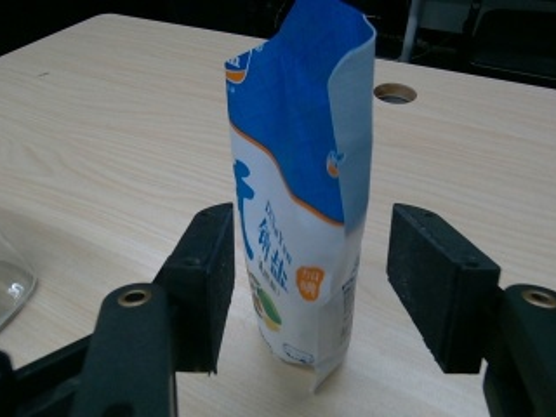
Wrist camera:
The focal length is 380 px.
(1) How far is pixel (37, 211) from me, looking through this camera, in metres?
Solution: It's about 0.319m away.
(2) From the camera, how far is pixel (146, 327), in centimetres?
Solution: I'd say 6.0cm.
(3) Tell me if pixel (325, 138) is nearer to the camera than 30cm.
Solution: Yes
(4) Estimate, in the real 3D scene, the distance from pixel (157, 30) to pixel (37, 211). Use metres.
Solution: Close to 0.394m.
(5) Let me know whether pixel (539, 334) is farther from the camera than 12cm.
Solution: No
